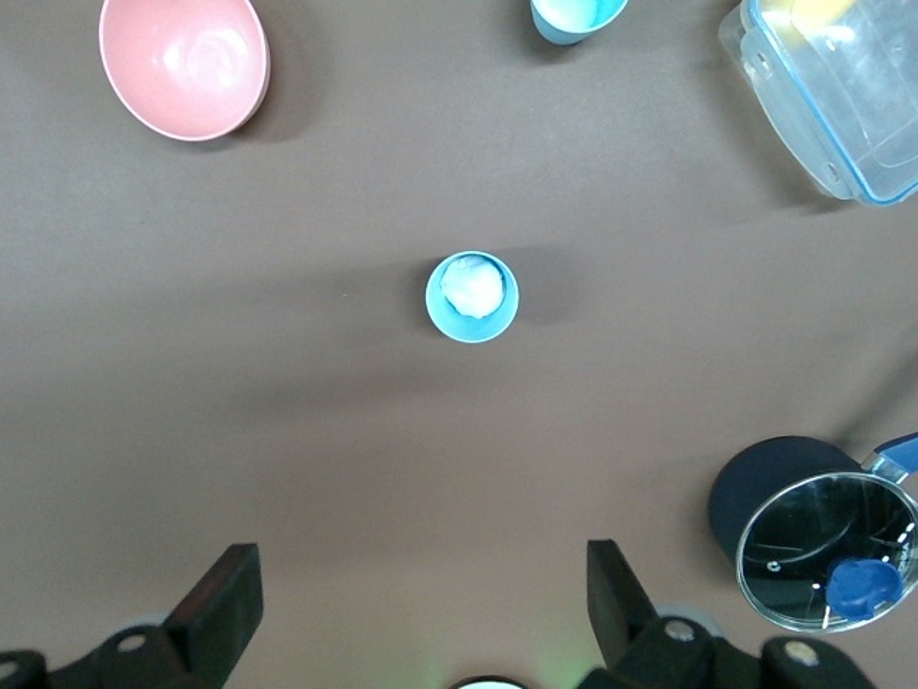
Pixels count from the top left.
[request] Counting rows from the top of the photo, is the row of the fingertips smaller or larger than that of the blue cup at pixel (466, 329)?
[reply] The row number is larger for the fingertips.
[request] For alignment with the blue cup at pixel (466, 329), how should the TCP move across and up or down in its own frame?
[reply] In the gripper frame, pointing the fingers straight at the blue cup at pixel (466, 329) calls for a shift of 0.02 metres to the right and 0.03 metres up.
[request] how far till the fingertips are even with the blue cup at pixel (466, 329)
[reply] About 0.36 metres along the axis.
